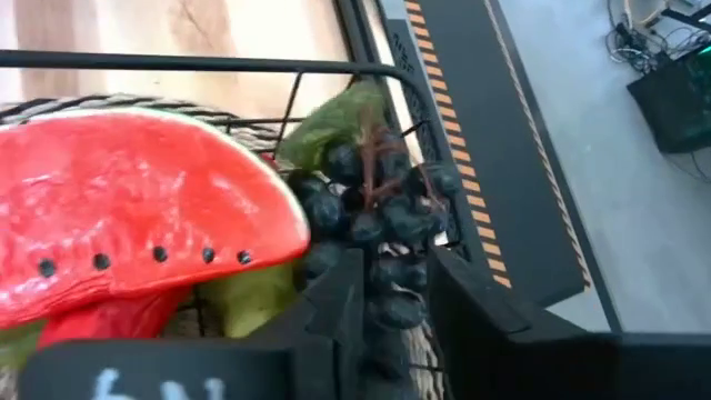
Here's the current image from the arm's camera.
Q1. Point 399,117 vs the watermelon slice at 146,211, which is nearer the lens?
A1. The watermelon slice at 146,211

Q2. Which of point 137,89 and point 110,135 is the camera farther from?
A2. Point 137,89

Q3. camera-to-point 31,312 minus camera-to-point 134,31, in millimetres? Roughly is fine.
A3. About -159mm

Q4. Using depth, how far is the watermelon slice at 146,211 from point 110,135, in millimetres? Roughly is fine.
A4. About 27mm

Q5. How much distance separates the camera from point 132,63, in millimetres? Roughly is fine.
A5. About 114mm

